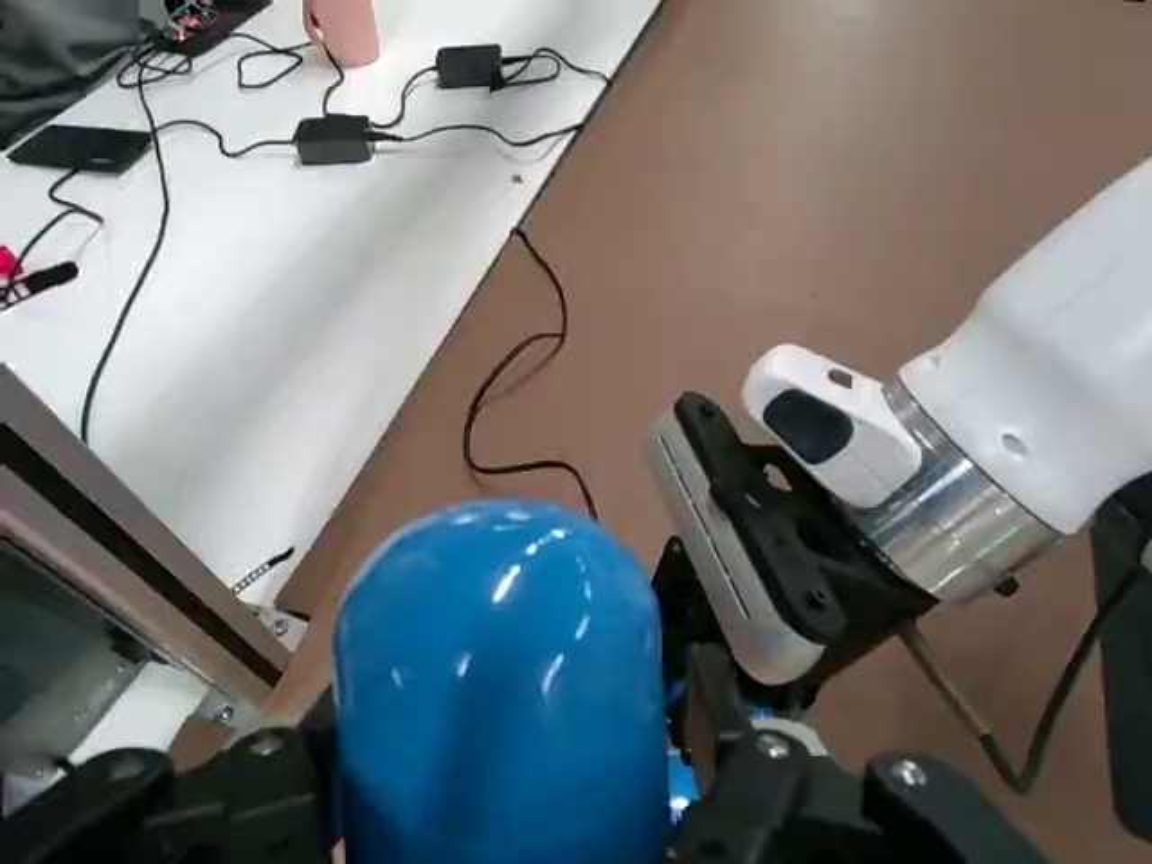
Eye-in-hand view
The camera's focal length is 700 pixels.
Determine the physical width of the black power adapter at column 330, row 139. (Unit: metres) Edge to edge, the black power adapter at column 330, row 139 spans 0.089 metres.
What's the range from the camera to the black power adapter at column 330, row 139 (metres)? In this image, the depth of the black power adapter at column 330, row 139 is roughly 0.820 metres.
